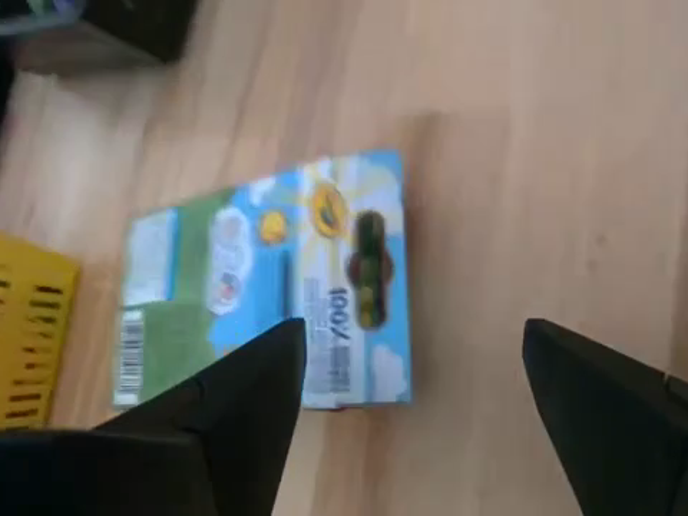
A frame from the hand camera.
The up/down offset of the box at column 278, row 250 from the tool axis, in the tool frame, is 1.2 centimeters up.
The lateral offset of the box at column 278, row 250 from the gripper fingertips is 3.9 centimeters to the left.
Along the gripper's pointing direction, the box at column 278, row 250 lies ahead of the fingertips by 3.5 centimeters.
